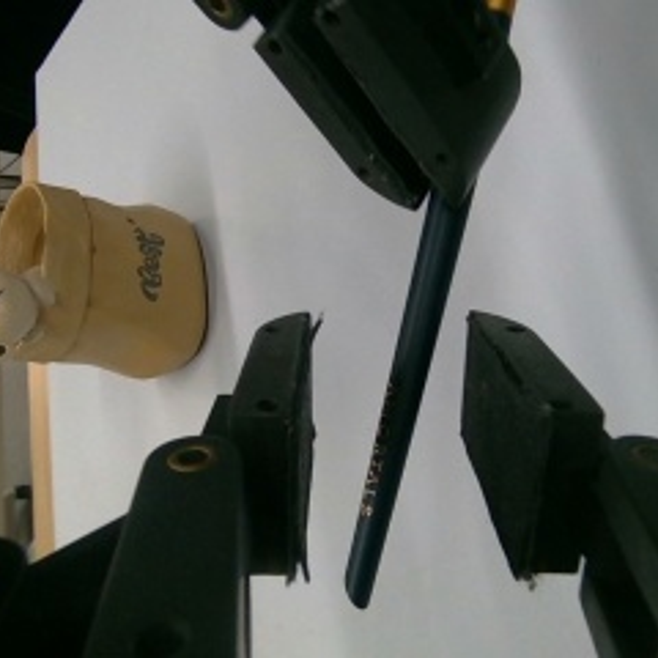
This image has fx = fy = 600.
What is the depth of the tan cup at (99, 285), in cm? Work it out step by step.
Physical size ≈ 7.1 cm
Edge pixels: (88, 364), (112, 207)
Size in pixels = √((112 - 88)² + (364 - 207)²) = 159 px
Distance = focal length × physical size / size in pixels = 600 × 7.1 / 159 = 26.8 cm
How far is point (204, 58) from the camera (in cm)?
30.5
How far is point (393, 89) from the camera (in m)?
0.088
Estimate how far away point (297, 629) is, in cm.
23.0
